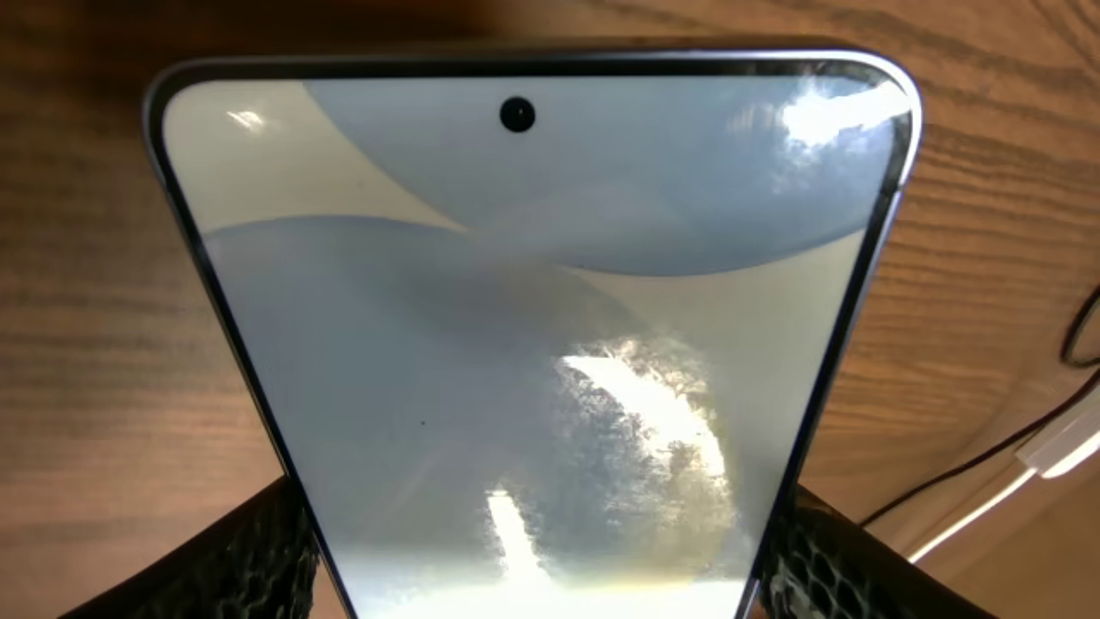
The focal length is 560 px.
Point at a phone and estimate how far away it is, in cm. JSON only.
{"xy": [537, 246], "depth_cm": 6.3}
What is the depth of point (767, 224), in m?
0.061
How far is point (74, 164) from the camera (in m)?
0.088
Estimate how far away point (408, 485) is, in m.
0.084
